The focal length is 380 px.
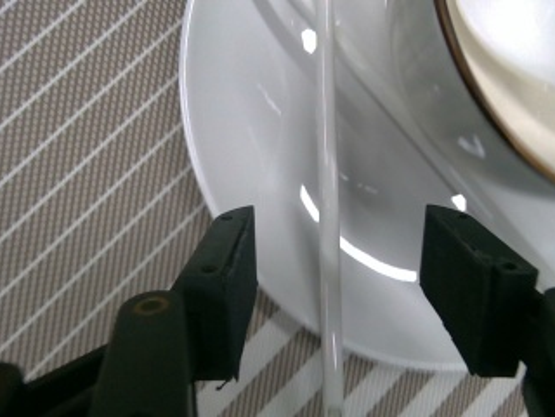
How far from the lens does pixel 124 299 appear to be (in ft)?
0.45

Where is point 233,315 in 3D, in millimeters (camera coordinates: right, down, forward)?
(-8, 20, 73)

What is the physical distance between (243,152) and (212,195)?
0.064ft

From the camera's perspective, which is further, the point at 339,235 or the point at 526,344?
the point at 339,235

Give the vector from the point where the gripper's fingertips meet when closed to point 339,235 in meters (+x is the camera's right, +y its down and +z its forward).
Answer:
(0.005, 0.003, 0.026)

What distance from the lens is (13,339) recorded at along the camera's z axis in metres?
0.13

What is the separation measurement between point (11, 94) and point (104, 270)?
66 mm

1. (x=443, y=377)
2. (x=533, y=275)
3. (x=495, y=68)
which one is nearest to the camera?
(x=533, y=275)

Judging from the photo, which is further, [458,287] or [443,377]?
[443,377]

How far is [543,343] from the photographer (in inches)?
2.36

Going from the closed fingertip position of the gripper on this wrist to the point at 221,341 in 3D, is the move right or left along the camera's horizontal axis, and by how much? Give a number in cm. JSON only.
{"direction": "left", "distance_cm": 2.8}

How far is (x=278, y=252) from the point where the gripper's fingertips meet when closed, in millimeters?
27

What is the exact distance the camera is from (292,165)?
5.40 inches

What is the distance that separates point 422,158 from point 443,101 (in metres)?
0.06

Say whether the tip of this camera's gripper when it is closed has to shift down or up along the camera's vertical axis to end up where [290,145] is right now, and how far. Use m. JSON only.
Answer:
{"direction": "up", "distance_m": 0.029}

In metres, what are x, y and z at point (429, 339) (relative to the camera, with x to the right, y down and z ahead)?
(0.057, 0.049, 0.136)

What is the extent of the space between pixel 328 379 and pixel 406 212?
71 mm

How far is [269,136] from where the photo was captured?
0.443 ft

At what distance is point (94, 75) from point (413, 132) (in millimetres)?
117

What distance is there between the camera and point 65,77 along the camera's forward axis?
133 mm

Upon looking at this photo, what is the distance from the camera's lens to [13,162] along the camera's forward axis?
0.13m

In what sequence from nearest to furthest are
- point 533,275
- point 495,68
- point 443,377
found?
point 533,275
point 495,68
point 443,377

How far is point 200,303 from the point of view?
0.07 meters

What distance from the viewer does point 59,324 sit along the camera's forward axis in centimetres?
13.5

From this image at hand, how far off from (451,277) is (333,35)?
0.10 m

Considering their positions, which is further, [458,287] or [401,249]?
[401,249]

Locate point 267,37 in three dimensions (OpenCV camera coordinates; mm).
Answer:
(-3, -60, 132)
